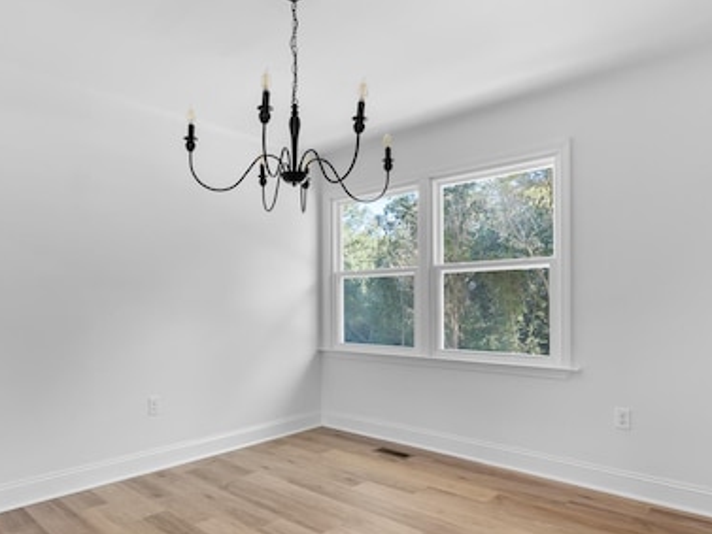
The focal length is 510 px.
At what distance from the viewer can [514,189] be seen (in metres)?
3.60

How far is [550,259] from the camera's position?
133 inches

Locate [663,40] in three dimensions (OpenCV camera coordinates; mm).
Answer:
(1526, -1122, 2842)

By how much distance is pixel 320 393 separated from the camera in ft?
14.8

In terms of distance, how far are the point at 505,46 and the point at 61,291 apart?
280cm

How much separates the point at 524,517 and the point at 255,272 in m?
2.51

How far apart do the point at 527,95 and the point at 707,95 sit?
93 cm

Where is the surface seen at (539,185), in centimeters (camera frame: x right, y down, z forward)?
(116, -51, 350)

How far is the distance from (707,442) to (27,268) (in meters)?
3.81

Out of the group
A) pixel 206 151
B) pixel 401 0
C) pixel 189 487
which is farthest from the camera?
pixel 206 151

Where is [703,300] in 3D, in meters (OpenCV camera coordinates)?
(1.80, 0.20, 2.86)

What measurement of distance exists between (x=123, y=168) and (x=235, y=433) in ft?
6.76

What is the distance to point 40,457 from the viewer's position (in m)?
2.68

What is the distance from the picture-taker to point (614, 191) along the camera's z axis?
3.17 meters

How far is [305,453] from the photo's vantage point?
363cm

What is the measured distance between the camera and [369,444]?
154 inches

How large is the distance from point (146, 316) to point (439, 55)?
93.2 inches

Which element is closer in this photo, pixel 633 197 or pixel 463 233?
pixel 633 197

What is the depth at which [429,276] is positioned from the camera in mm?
3909

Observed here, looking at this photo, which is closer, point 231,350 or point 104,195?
point 104,195

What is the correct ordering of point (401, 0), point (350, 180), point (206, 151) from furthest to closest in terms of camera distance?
point (350, 180)
point (206, 151)
point (401, 0)

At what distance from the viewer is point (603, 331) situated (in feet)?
10.3

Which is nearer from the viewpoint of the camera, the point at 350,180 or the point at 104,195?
the point at 104,195
